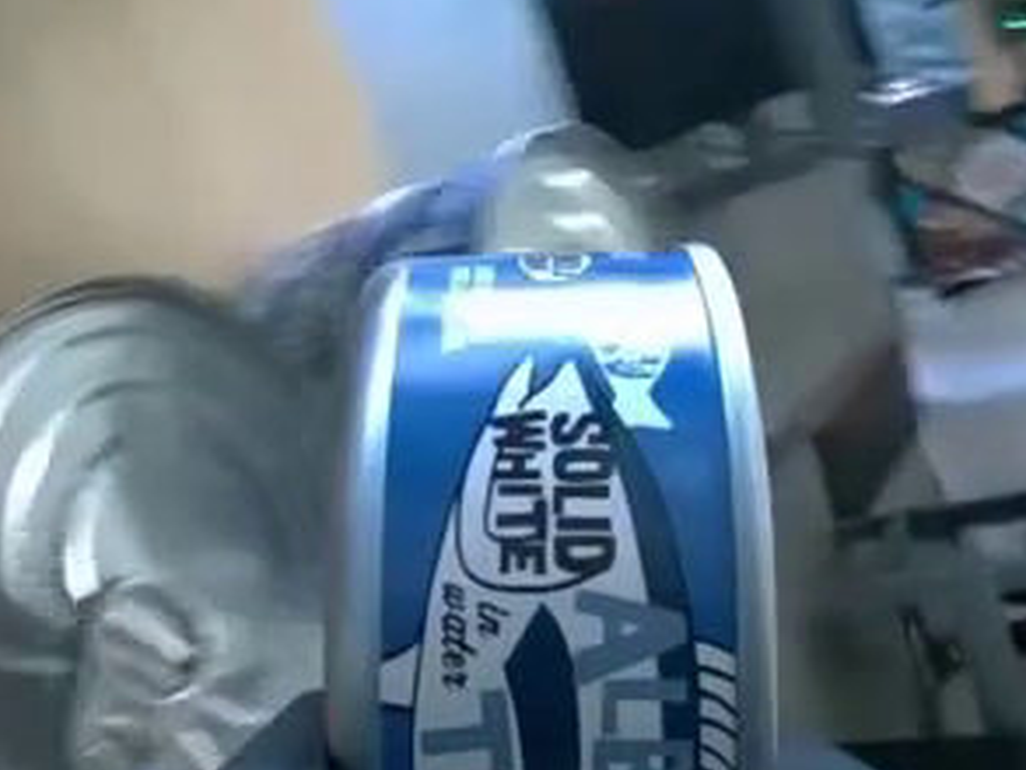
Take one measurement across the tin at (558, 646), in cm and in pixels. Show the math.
True size ~ 3.3 cm
Opposite edges: (331, 639), (772, 654)
Apparent size = sqrt((772 - 331)**2 + (654 - 639)**2) = 441 px
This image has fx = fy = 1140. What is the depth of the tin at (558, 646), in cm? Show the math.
Distance from the camera = focal length * true size / apparent size = 1140 * 3.3 / 441 = 8.5 cm
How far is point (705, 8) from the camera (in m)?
2.581
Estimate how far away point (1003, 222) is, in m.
4.621
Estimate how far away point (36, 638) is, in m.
0.144
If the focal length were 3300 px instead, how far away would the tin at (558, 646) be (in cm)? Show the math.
Distance from the camera = focal length * true size / apparent size = 3300 * 3.3 / 441 = 24.7 cm
